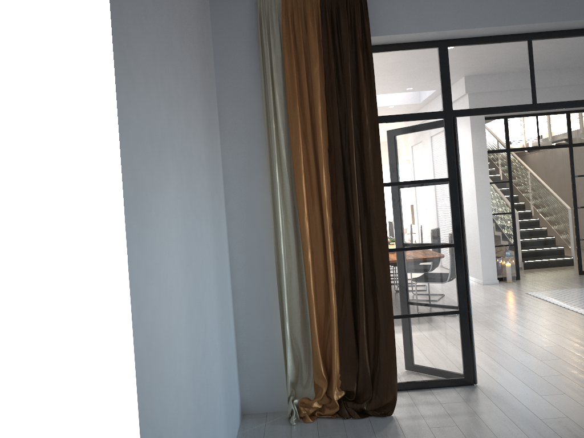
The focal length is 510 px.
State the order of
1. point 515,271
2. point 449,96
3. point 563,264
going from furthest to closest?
point 563,264 > point 515,271 > point 449,96

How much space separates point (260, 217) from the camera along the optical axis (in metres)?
3.73

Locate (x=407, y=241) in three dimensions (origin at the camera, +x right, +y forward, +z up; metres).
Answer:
(0.90, 3.95, -0.28)

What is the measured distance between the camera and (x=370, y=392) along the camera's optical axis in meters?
3.55

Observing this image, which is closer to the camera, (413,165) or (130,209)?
(130,209)

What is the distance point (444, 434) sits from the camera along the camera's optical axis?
10.4 feet

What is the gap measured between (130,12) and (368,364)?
2.76 meters

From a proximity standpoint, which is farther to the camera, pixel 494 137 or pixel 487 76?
pixel 494 137

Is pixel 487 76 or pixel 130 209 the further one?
pixel 487 76

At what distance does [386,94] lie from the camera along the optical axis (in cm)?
395

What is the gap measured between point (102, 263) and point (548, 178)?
565 inches

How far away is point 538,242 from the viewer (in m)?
9.85

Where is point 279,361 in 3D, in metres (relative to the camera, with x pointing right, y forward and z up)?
(-0.09, 3.73, -1.15)

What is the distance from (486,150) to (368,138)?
17.1 feet

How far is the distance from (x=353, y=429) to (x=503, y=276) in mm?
5748

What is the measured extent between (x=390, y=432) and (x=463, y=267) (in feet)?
4.55

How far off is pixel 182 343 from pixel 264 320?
169 centimetres

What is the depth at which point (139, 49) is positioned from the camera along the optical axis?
1797 mm

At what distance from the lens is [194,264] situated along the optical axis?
246 centimetres

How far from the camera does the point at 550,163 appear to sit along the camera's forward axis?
12596 mm

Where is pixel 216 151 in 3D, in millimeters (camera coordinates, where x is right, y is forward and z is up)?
(-522, 3494, 376)

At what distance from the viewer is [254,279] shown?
3.73 m

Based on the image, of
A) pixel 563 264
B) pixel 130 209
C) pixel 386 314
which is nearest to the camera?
pixel 130 209
